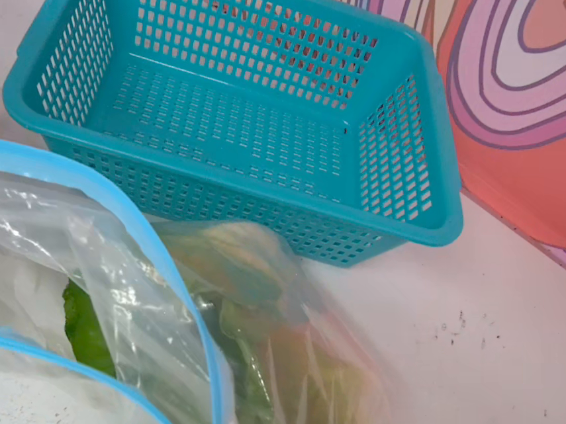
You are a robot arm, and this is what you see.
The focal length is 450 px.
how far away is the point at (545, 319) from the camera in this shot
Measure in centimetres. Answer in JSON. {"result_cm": 50.7}
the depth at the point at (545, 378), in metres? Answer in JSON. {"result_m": 0.463}
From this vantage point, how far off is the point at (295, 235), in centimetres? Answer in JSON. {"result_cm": 39.7}
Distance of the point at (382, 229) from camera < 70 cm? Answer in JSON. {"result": true}
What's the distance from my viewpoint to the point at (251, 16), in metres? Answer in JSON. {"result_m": 0.498}
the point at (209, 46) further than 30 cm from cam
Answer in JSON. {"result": true}
